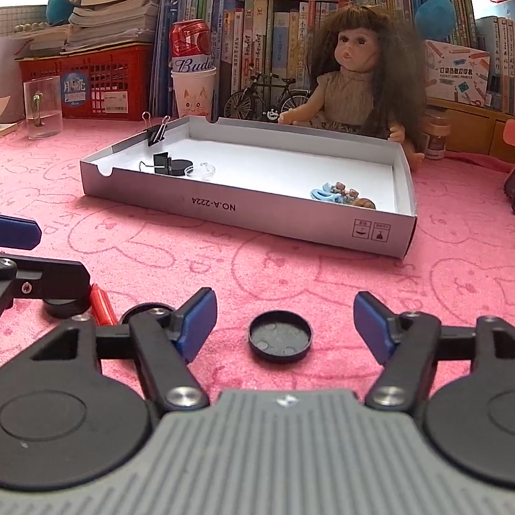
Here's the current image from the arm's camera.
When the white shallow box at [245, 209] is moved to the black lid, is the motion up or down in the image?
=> Down.
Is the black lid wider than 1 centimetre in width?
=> Yes.
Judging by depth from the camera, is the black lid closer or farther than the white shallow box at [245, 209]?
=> Closer.
